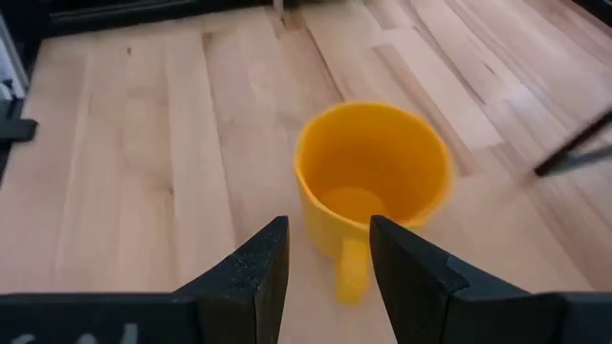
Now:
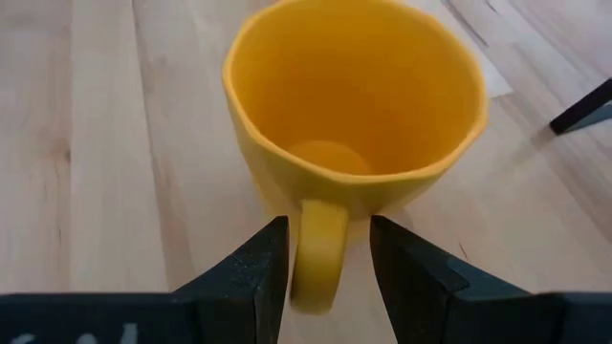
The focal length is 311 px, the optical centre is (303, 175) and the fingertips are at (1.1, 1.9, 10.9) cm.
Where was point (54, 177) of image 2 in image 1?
[164, 205]
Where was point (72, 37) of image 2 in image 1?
[169, 106]
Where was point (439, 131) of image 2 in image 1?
[425, 184]
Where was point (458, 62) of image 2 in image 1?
[433, 143]
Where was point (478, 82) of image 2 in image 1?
[445, 158]
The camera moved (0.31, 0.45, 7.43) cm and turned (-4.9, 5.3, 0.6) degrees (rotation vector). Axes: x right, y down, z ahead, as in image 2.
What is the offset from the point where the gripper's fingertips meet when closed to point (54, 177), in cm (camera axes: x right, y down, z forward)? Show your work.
In image 1: (164, 205)
Lens distortion: small
Corrected for the turn = (164, 205) rotated by (4.9, -5.3, -0.6) degrees = (129, 181)
Parallax in x = 129 - 54 = 75 px
Pixels from centre = 129 - 303 = -174 px
Depth = (focal length * move right - pixels from centre * move ahead) / parallax = (311 * 0.31 - (-174) * 7.43) / 75 = (96.41 - (-1292.82)) / 75 = 1389.23 / 75 = 18.5 cm
Right of the camera ≈ -15.0 cm
Down from the camera ≈ 0.1 cm
From the fingertips = (right, down, depth) - fingertips = (-15.0, 0.1, 18.5) - (1.1, 1.9, 10.9) = (-16.1, -1.8, 7.6) cm
Would closing now pinch that exact spot? no
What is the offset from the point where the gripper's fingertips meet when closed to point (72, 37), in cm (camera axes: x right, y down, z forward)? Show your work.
In image 1: (169, 106)
Lens distortion: small
Corrected for the turn = (169, 106) rotated by (4.9, -5.3, -0.6) degrees = (129, 75)
Parallax in x = 129 - 72 = 57 px
Pixels from centre = 129 - 303 = -174 px
Depth = (focal length * move right - pixels from centre * move ahead) / parallax = (311 * 0.31 - (-174) * 7.43) / 57 = (96.41 - (-1292.82)) / 57 = 1389.23 / 57 = 24.4 cm
Right of the camera ≈ -18.4 cm
Down from the camera ≈ -11.0 cm
From the fingertips = (right, down, depth) - fingertips = (-18.4, -11.0, 24.4) - (1.1, 1.9, 10.9) = (-19.5, -12.9, 13.5) cm
Would closing now pinch that exact spot? no
